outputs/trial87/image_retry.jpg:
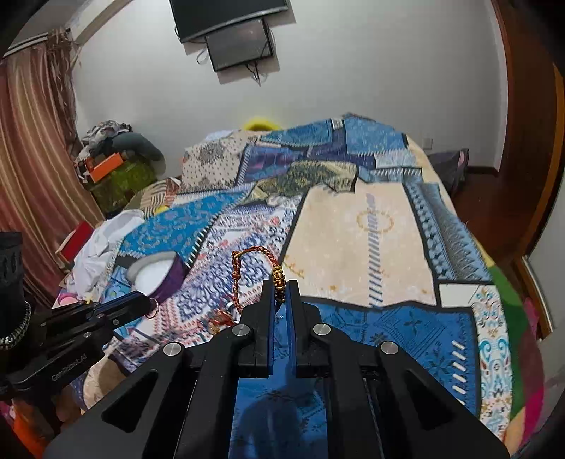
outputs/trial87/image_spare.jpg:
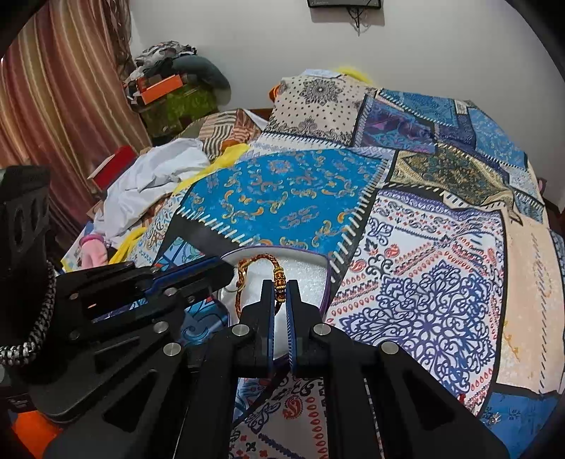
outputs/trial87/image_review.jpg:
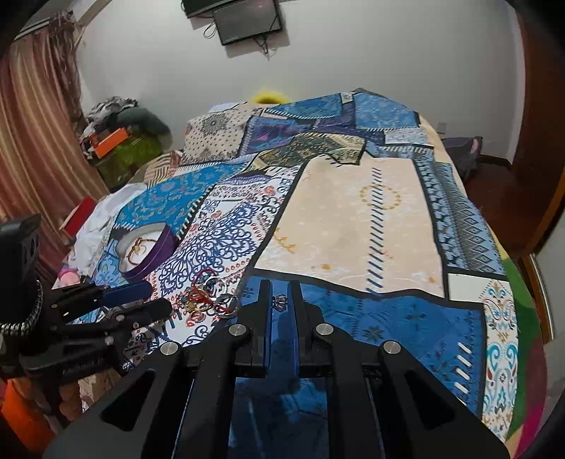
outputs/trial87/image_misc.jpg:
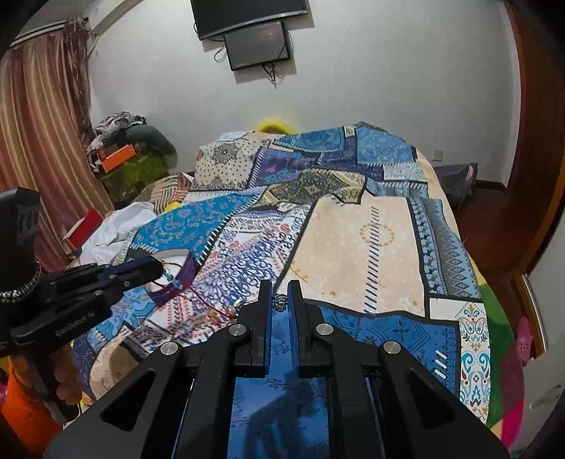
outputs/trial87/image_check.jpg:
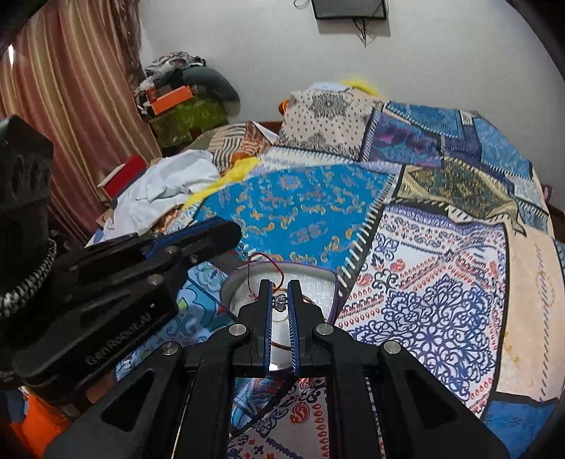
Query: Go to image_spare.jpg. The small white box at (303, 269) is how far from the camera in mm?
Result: The small white box at (303, 269) sits about 170 millimetres away.
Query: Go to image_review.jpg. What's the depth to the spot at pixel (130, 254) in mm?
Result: It's roughly 268 millimetres from the lens.
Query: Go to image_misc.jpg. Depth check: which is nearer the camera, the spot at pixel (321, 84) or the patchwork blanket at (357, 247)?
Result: Should be the patchwork blanket at (357, 247).
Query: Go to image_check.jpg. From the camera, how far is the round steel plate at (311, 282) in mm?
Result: 180 millimetres, roughly.
